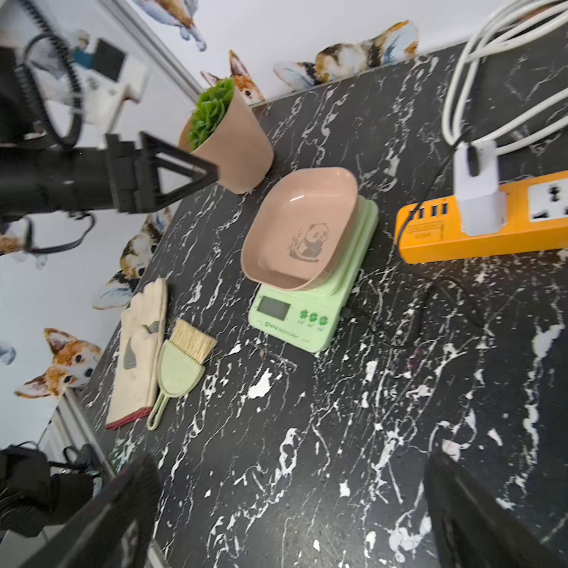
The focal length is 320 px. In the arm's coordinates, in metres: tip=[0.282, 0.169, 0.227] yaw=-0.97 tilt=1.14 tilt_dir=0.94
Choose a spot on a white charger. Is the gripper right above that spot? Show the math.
White charger: pixel (479, 197)
Going straight down, the gripper lands at: (458, 490)
Offset right in the image ≈ 0.077 m
Offset up in the image ≈ 0.172 m
Image right, in the arm's axes = (cos(yaw), sin(yaw)) = (cos(-0.97), sin(-0.97)) = (0.565, -0.825)
Image up, in the arm's axes = (-sin(yaw), cos(yaw)) = (0.825, 0.565)
Move = offset right × image right + offset up × image up = 0.077 × (0.565, -0.825) + 0.172 × (0.825, 0.565) = (0.185, 0.034) m
Target = tip + move = (0.282, 0.169) + (0.185, 0.034) = (0.467, 0.203) m
Length of the move = √(0.185² + 0.034²) = 0.188 m
Lined up (within 0.02 m)? 0.188 ≥ 0.02, so no
